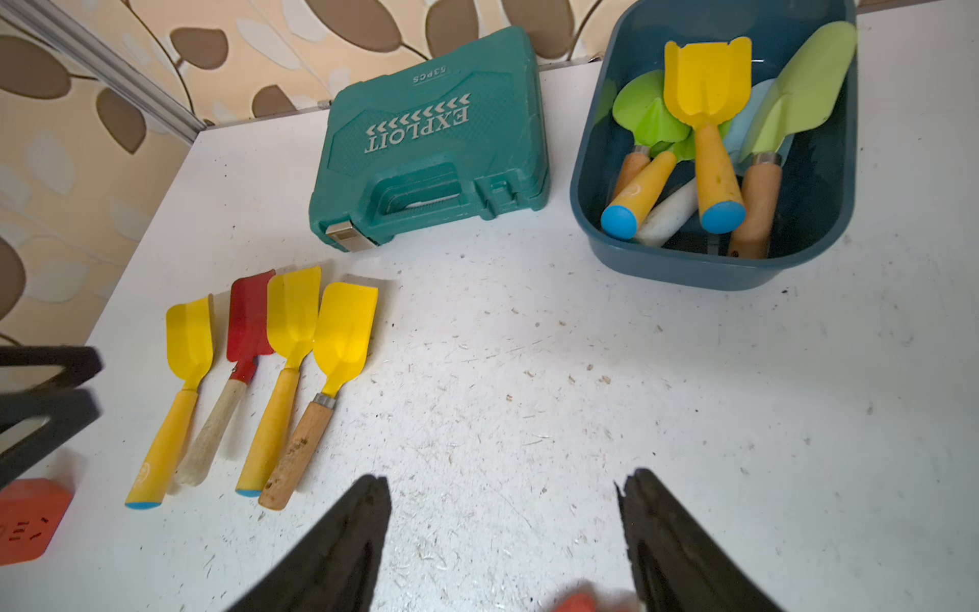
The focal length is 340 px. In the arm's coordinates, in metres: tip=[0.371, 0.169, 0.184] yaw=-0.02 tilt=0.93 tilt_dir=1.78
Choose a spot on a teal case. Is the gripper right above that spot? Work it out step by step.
Teal case: at (429, 159)
Where the gripper would land: (568, 479)
Gap right in the image ≈ -0.103 m
Gap up in the image ≈ 0.252 m
Image right, in the arm's axes = (cos(yaw), sin(yaw)) = (cos(-0.02), sin(-0.02)) = (1.000, -0.020)
Image up, in the arm's axes = (-sin(yaw), cos(yaw)) = (0.020, 1.000)
Move = gap right × image right + gap up × image up = -0.103 × (1.000, -0.020) + 0.252 × (0.020, 1.000) = (-0.098, 0.254) m
New position = tip + move = (0.371, 0.169) + (-0.098, 0.254) = (0.273, 0.423) m
Length of the move = √((-0.098)² + 0.254²) = 0.272 m
Lined up (within 0.02 m)? 0.272 ≥ 0.02, so no
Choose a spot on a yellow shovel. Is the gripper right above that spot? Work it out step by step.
Yellow shovel: at (707, 90)
Where the gripper would land: (568, 479)
Gap right in the image ≈ 0.141 m
Gap up in the image ≈ 0.276 m
Image right, in the arm's axes = (cos(yaw), sin(yaw)) = (cos(-0.02), sin(-0.02)) = (1.000, -0.020)
Image up, in the arm's axes = (-sin(yaw), cos(yaw)) = (0.020, 1.000)
Move = gap right × image right + gap up × image up = 0.141 × (1.000, -0.020) + 0.276 × (0.020, 1.000) = (0.147, 0.273) m
New position = tip + move = (0.371, 0.169) + (0.147, 0.273) = (0.518, 0.442) m
Length of the move = √(0.147² + 0.273²) = 0.310 m
Lined up (within 0.02 m)? 0.310 ≥ 0.02, so no
